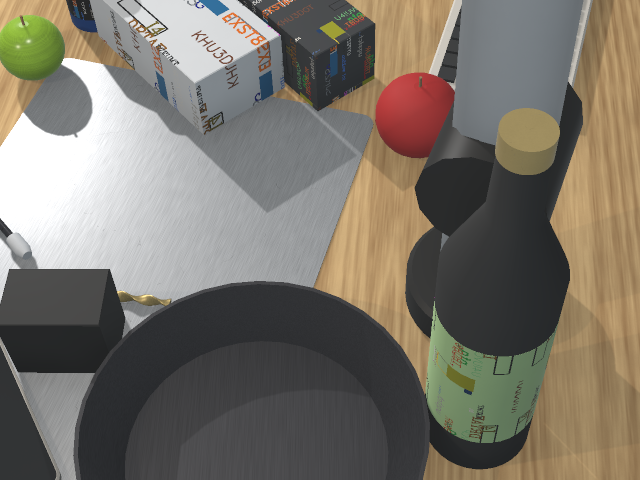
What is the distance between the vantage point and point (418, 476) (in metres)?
0.677

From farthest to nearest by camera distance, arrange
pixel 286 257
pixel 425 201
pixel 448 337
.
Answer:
1. pixel 286 257
2. pixel 425 201
3. pixel 448 337

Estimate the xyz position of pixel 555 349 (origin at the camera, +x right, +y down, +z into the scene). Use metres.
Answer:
(0.178, 0.083, 0.786)

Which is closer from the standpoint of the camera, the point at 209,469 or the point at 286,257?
the point at 209,469

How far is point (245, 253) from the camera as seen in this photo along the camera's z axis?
0.850 m

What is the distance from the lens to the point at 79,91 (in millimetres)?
973

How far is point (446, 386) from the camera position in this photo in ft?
2.179

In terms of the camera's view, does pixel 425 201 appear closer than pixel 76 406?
Yes

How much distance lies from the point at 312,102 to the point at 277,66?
0.148 ft

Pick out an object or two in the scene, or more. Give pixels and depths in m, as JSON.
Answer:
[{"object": "box", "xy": [60, 319], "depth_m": 0.736}]

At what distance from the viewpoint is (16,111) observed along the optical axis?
3.152ft

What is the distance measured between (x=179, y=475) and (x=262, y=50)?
38.3 centimetres

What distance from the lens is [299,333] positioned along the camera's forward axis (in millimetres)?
785

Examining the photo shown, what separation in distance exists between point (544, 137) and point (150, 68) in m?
0.524

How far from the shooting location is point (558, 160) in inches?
25.84

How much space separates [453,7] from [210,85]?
0.268m

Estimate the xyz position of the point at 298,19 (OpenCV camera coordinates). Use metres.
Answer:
(-0.019, -0.195, 0.923)

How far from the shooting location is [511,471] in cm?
72.7
